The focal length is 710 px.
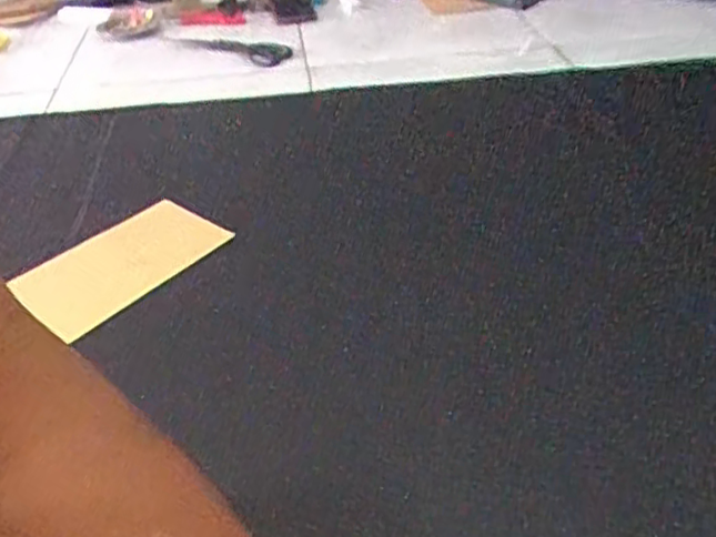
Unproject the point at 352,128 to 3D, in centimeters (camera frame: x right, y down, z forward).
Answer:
(-0.7, -18.1, 91.6)

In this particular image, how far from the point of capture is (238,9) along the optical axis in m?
1.264

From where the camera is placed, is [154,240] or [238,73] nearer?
[154,240]

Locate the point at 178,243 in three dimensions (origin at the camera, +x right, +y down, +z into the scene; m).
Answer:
(-0.212, -0.030, 0.826)

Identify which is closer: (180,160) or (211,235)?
(211,235)

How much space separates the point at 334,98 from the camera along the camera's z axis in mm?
977

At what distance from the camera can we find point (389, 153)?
89.2 centimetres

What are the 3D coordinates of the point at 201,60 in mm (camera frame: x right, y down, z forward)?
(-263, -350, 1178)

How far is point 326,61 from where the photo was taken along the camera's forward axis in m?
1.209

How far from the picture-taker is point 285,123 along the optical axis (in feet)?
3.135

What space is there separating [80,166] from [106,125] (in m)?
0.075

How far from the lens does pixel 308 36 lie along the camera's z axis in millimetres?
1240

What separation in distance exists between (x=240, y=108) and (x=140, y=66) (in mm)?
337

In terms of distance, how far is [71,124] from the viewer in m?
1.008

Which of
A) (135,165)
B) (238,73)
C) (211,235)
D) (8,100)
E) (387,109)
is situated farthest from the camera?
(8,100)

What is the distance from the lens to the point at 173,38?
3.970 feet

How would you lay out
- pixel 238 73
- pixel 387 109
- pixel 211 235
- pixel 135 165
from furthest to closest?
pixel 238 73 > pixel 135 165 > pixel 387 109 > pixel 211 235

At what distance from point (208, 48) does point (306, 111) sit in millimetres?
322

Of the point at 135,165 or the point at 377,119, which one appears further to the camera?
the point at 135,165

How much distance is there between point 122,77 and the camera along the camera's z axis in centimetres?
122.5

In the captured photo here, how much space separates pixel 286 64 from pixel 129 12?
0.422 m

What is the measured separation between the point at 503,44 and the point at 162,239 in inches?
22.34

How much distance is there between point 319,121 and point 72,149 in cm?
37.5
